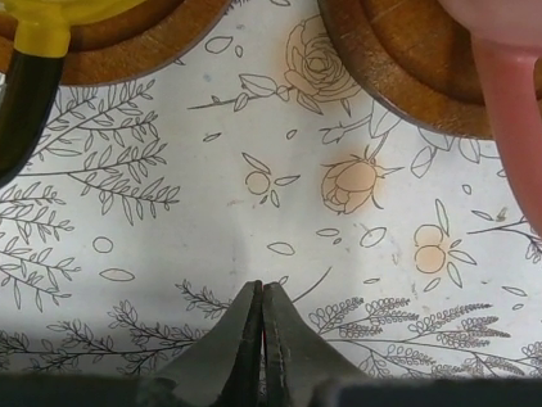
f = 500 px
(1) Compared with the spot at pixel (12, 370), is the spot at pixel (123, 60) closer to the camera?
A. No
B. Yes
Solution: B.
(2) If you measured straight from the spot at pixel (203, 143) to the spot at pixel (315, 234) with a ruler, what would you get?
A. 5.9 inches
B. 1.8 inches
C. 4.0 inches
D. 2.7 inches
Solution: B.
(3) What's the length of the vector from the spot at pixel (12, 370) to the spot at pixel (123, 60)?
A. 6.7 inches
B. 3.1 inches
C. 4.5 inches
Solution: C.
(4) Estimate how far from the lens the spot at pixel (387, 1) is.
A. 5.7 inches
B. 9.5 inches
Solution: A.
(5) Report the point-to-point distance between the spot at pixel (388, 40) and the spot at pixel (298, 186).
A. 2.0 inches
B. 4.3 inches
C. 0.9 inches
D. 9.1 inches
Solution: A.
